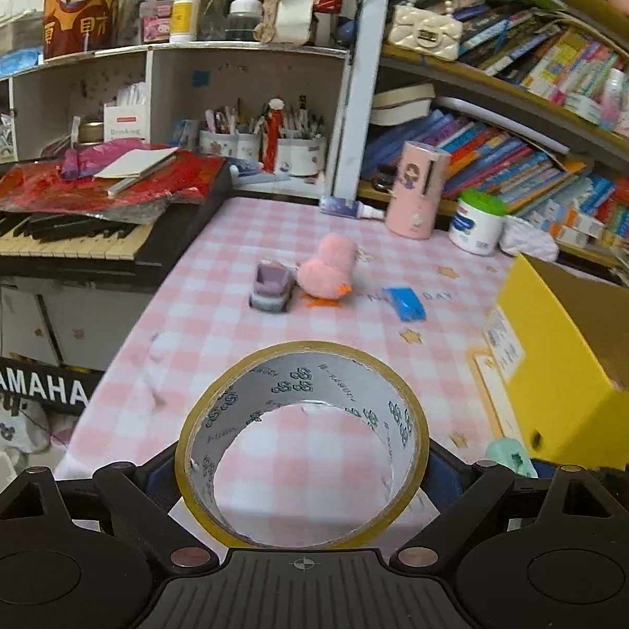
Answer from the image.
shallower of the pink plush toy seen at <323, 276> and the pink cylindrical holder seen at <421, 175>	The pink plush toy
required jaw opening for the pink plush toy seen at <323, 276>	0.05 m
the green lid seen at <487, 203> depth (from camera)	0.61 m
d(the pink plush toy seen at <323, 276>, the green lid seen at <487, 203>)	0.41 m
